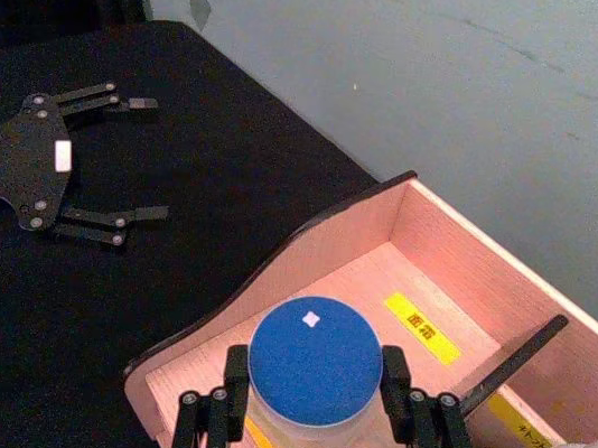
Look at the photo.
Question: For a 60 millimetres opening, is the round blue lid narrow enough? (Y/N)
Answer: Y.

